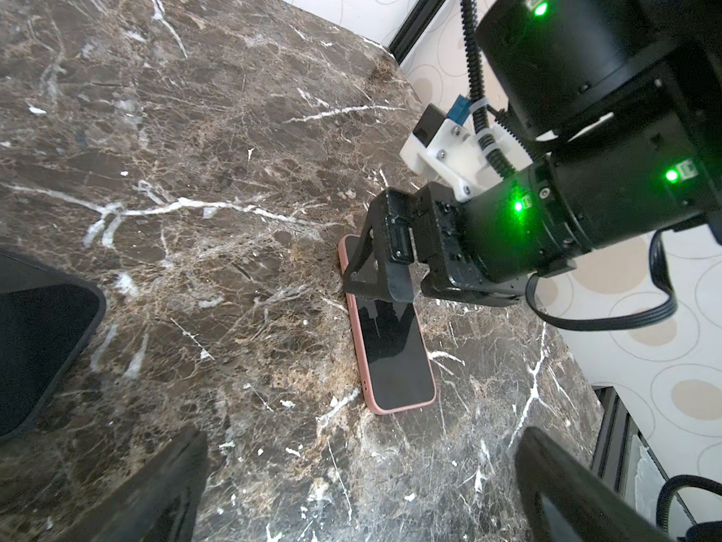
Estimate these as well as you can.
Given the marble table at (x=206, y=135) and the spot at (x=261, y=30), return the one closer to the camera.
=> marble table at (x=206, y=135)
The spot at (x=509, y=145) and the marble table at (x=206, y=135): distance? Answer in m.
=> 0.241
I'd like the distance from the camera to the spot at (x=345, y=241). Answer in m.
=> 0.296
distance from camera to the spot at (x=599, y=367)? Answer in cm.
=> 53.9
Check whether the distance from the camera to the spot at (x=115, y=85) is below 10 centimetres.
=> no
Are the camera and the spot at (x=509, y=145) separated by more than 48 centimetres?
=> no
